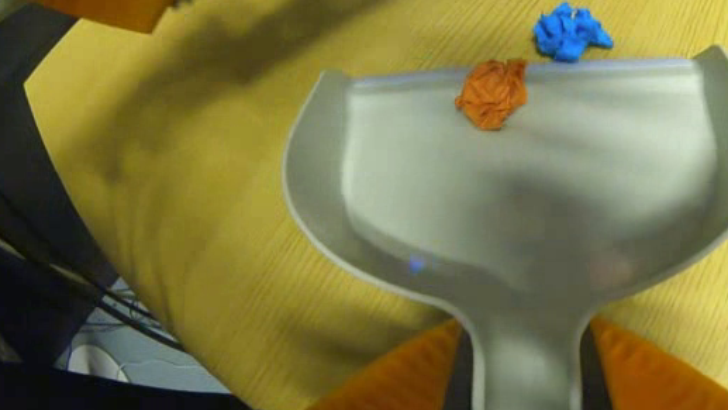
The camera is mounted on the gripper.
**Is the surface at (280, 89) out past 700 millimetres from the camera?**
nope

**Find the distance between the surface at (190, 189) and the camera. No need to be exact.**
300 millimetres from the camera.

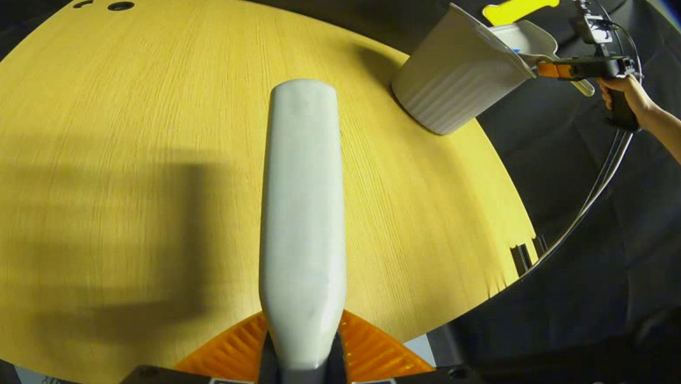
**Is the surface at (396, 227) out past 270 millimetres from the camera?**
yep

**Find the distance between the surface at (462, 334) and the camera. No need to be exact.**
1178 millimetres from the camera.

